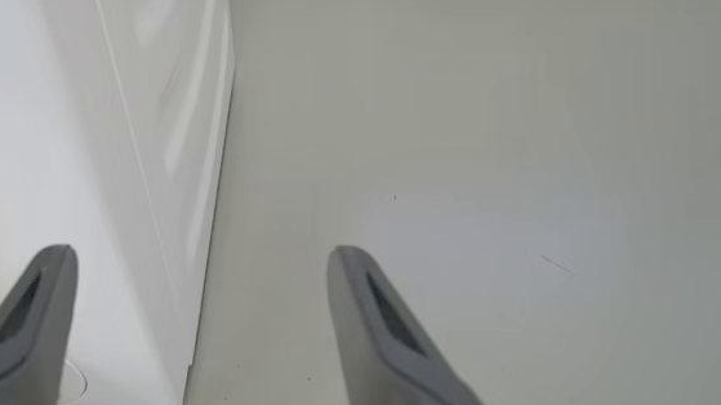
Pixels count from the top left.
Question: Find the distance between the surface at column 315, row 311 and the camera. Use centimetres. Digits only.
Answer: 48

Question: Find the distance between the surface at column 285, row 169 and the camera. Use centimetres. Digits only.
Answer: 57

Question: Find the distance between the surface at column 529, row 47 and the camera. Use centimetres. Digits only.
Answer: 68

Question: Find the distance between the surface at column 167, row 9 and the camera. Use centimetres. Digits only.
Answer: 34

Question: Find the distance between the surface at column 622, row 250 and the camera. Use centimetres. Digits only.
Answer: 54

Question: Find the distance between the surface at column 31, row 232 and the camera. Use centimetres. Digits only.
Answer: 26

Question: Estimate the distance that separates the surface at column 167, row 9 and the surface at column 315, row 311. Use centimetres. Digits only.
Answer: 25

Question: Tell me how far into the scene the surface at column 32, row 67 sits, measured from the camera. Use centimetres. Digits only.
Answer: 19

